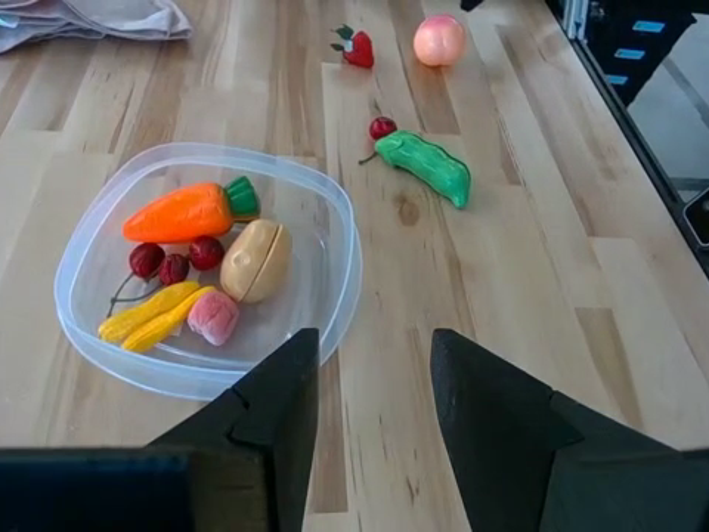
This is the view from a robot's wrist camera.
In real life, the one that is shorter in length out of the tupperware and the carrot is the carrot.
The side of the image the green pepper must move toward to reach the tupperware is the left.
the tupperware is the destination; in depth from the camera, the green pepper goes closer
